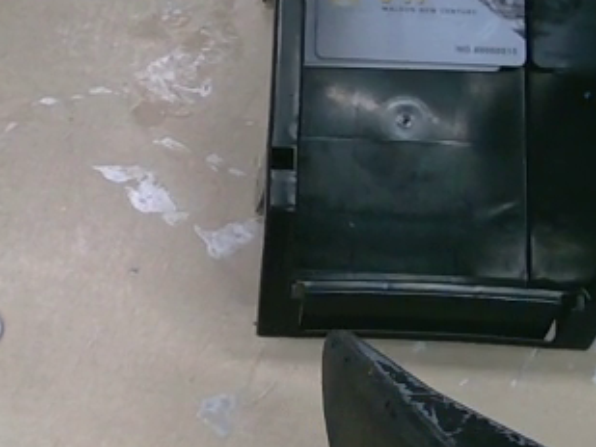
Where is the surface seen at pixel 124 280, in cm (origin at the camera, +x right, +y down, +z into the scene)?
(-7.1, 2.3, 30.2)

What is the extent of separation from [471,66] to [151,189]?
14.1cm

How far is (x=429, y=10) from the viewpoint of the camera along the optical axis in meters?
0.321

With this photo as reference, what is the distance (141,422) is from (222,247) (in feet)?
0.256

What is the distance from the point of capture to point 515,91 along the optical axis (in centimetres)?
32.3

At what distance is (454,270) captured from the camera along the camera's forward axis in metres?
0.314

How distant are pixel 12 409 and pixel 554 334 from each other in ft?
0.683

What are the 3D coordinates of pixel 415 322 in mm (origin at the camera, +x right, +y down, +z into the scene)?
(41, 35, 276)

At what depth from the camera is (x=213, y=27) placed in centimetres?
31.9

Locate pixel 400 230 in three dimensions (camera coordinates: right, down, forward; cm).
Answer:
(4.0, 0.3, 31.3)

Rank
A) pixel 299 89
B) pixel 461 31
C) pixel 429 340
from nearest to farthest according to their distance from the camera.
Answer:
pixel 299 89
pixel 429 340
pixel 461 31

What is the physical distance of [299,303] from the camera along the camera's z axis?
264 mm

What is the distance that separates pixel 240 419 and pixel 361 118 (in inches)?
5.19

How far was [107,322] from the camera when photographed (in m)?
0.299

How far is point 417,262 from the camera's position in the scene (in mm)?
313

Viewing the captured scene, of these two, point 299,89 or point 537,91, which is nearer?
point 299,89

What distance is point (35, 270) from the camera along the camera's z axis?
29.9 cm

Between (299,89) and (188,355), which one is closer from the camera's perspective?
(299,89)

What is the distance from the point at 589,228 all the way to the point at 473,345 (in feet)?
0.228

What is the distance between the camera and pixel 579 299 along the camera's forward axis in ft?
0.884

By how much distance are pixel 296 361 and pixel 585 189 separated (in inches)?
4.86

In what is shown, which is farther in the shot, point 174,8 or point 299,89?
point 174,8

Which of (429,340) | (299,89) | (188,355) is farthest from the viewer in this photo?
(188,355)
